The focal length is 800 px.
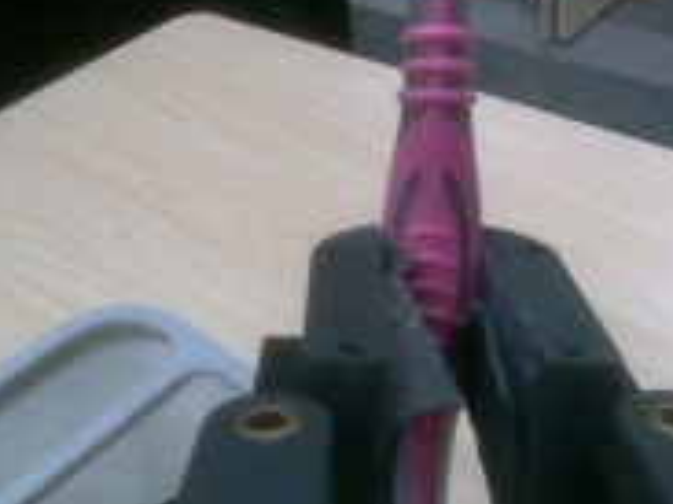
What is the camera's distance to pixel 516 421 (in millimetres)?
78

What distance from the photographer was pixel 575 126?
17.22 inches

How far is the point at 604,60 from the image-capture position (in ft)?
5.75

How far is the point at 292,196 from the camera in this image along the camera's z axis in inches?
16.62

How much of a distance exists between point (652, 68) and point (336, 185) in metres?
1.49

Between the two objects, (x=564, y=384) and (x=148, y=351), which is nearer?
(x=564, y=384)

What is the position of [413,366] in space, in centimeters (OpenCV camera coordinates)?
(0.8, 1.2, 8.7)

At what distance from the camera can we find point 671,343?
319 millimetres

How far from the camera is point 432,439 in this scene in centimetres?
8.9

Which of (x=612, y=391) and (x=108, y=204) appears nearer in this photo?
(x=612, y=391)

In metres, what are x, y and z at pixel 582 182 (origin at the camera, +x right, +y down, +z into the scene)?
(0.125, -0.035, 0.402)

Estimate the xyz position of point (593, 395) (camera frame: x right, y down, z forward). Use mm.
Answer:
(24, 13, 73)

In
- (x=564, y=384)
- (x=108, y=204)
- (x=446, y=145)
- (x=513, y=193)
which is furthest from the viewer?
(x=108, y=204)

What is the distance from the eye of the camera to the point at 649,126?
1549 mm

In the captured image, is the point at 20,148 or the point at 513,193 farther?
the point at 20,148

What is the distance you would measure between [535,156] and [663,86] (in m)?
1.39

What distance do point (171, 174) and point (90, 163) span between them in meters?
0.06

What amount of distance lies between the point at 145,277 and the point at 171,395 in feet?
0.67

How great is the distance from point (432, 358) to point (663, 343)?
26.3 cm

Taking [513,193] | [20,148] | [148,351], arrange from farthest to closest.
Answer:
1. [20,148]
2. [513,193]
3. [148,351]

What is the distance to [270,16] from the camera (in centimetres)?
131.9

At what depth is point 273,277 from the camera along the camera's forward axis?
0.38m
